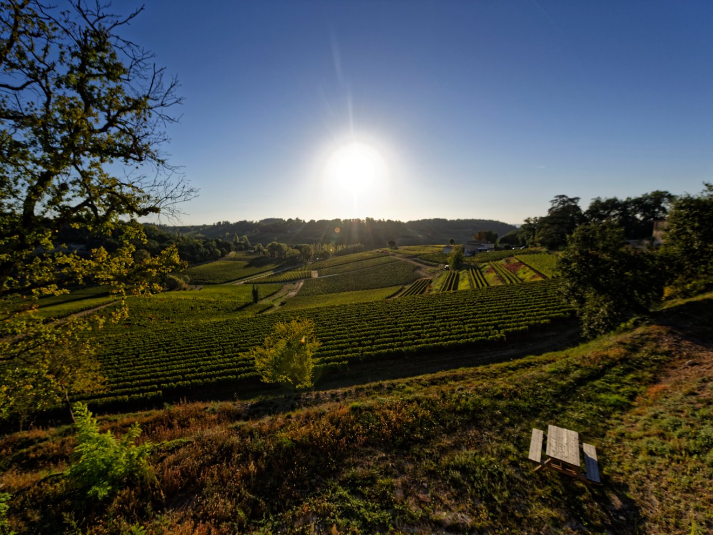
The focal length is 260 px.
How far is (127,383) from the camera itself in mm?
23055

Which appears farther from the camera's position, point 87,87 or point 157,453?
point 157,453

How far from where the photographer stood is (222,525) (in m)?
5.74

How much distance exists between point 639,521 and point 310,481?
299 inches

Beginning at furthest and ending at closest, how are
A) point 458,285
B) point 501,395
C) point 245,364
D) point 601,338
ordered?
point 458,285, point 245,364, point 601,338, point 501,395

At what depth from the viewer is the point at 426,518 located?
233 inches

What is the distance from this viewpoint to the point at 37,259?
24.3ft

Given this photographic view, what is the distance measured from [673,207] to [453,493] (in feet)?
79.3

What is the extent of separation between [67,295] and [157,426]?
8055 centimetres

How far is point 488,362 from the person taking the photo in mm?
21756

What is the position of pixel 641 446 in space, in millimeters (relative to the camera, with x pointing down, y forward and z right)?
(5223, 7367, 8316)

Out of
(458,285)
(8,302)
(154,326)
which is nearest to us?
(8,302)

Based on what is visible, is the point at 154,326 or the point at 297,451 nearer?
the point at 297,451

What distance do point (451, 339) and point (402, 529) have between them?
70.2 ft

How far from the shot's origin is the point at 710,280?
1640cm

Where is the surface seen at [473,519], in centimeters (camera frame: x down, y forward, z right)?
(575, 583, 268)

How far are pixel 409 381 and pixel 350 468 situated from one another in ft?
34.0

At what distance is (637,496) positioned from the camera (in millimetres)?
6055

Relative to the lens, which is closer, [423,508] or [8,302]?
[423,508]

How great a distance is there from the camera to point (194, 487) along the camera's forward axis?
6.78 meters

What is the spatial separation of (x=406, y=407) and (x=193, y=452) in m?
7.28

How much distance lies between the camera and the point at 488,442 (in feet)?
26.5

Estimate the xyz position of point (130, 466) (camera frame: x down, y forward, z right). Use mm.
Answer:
(5111, 6710, -5763)
